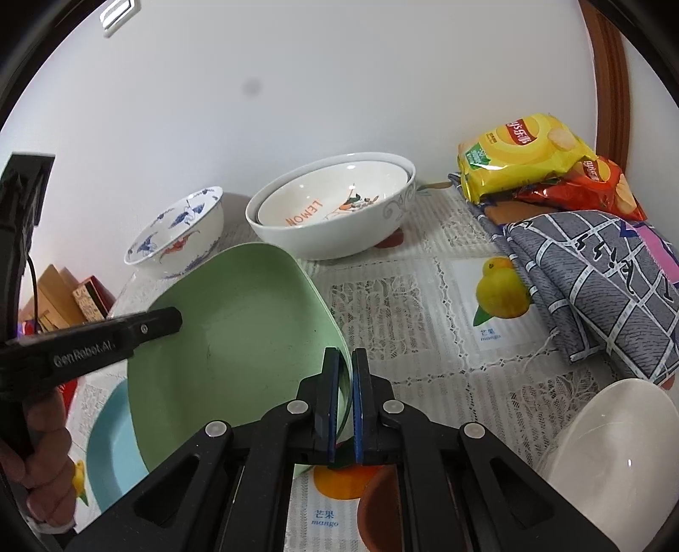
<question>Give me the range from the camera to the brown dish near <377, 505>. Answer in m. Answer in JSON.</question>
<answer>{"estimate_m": 0.10}</answer>
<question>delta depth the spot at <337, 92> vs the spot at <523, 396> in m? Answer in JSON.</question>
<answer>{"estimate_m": 0.15}</answer>
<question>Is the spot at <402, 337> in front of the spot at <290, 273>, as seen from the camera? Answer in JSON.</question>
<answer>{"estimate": false}</answer>
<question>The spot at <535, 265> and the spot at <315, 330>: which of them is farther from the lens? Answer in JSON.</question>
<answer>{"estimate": "spot at <535, 265>"}</answer>
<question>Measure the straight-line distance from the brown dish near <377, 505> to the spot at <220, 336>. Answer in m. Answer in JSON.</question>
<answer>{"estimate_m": 0.14}</answer>
